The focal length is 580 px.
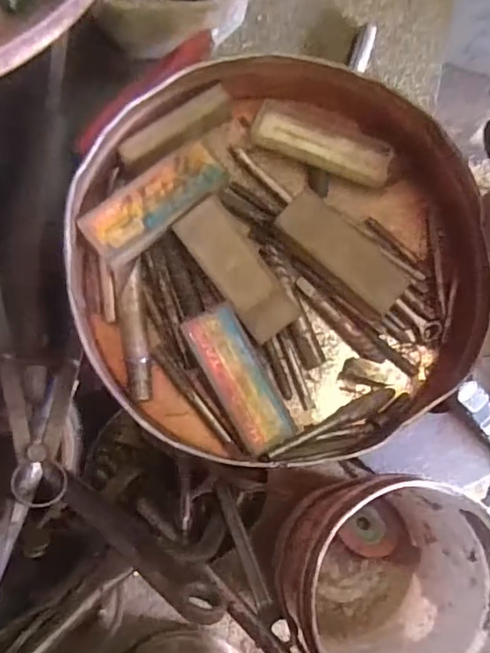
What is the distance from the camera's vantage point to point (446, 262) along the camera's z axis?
0.324 metres

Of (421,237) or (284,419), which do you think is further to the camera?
(421,237)

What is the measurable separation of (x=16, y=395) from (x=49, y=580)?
0.295 metres

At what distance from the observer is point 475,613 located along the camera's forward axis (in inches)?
21.17

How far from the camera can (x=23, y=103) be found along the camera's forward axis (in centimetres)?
33.0

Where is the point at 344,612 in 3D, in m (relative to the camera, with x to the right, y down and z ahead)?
(0.114, 0.330, 0.638)

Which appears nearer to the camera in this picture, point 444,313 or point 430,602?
point 444,313

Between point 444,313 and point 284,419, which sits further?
point 444,313

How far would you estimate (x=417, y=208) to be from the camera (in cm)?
32.7

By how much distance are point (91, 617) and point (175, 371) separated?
0.427 meters

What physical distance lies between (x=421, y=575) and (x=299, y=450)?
0.435m

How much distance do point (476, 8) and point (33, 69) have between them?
15.29 inches

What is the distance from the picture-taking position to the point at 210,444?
299 millimetres

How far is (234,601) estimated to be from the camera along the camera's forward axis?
20.58 inches

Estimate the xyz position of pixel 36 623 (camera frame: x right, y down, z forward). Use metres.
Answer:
(-0.169, 0.241, 0.453)

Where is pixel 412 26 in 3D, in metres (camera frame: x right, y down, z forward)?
(0.115, -0.204, 0.414)

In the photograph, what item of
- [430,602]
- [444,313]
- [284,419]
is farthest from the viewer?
[430,602]

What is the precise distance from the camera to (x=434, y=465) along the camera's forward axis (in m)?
0.604

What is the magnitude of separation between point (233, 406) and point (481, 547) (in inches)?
14.99

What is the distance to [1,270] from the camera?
0.326 m

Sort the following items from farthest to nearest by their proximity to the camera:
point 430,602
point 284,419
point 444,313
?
point 430,602, point 444,313, point 284,419

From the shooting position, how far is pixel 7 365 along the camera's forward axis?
314mm

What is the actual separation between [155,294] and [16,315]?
0.084 metres
